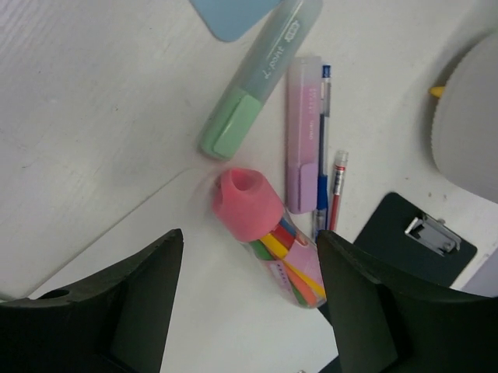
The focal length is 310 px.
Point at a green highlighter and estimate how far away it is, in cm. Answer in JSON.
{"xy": [268, 58], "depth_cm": 18.7}
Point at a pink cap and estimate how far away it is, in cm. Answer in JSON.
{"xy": [247, 205], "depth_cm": 19.1}
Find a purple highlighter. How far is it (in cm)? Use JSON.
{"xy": [305, 70], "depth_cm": 20.1}
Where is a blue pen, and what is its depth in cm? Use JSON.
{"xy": [322, 197], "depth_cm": 25.5}
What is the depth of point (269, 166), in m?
0.232
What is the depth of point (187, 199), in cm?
21.6
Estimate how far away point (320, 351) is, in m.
0.355
